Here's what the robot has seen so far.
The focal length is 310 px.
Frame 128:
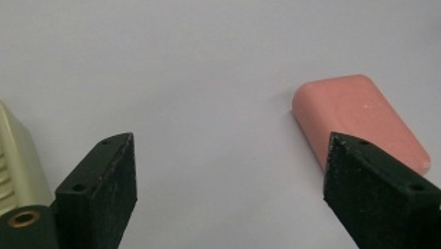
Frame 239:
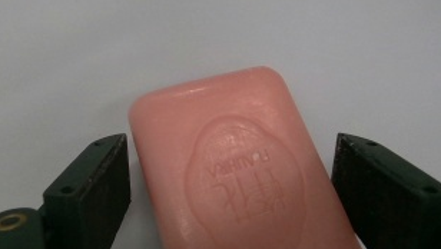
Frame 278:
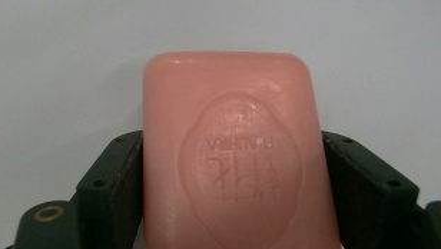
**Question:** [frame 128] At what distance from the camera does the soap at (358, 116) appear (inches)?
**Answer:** Around 7.6 inches

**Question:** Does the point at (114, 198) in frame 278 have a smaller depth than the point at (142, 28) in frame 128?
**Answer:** Yes

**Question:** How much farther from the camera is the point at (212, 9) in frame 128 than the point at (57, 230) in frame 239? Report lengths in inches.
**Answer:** 9.1 inches

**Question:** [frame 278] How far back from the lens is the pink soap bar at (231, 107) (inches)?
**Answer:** Around 3.2 inches

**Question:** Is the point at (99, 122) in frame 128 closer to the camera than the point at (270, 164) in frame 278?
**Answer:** No

